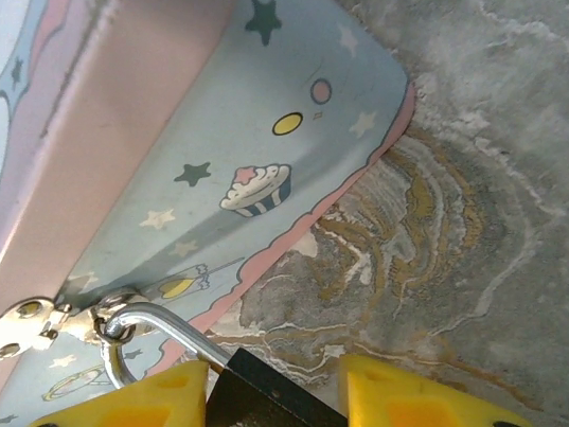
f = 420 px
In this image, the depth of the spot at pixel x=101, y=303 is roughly 9 cm.
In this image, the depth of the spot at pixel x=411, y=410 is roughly 7 cm.
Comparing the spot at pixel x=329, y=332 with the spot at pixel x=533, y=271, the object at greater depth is the spot at pixel x=329, y=332.
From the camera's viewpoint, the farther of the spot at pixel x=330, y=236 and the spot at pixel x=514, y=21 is the spot at pixel x=330, y=236.
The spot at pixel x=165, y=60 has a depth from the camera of 6 cm.
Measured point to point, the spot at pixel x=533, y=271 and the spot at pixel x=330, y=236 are 5 cm apart.
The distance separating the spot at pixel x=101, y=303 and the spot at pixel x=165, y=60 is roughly 6 cm.
